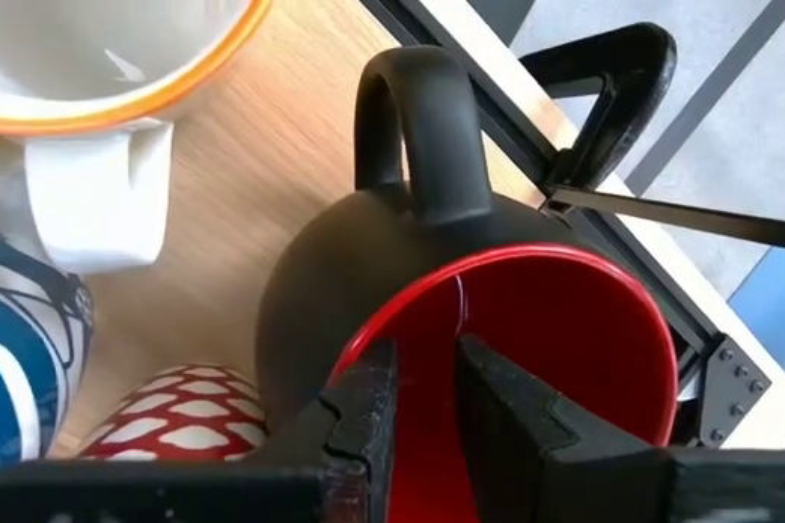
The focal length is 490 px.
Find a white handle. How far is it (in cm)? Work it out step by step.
Location: (95, 174)
Edge pixels: (31, 209), (167, 194)
Apparent span = √((167 − 31)² + (209 − 194)²) = 137 px
Physical span ≈ 2.6 cm
Distance = focal length × physical span ÷ apparent span = 490 × 2.6 ÷ 137 = 9.3 cm
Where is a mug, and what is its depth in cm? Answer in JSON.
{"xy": [70, 76], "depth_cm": 16.0}
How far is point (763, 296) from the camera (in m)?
1.447
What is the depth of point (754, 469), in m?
0.035
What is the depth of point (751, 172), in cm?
131.8
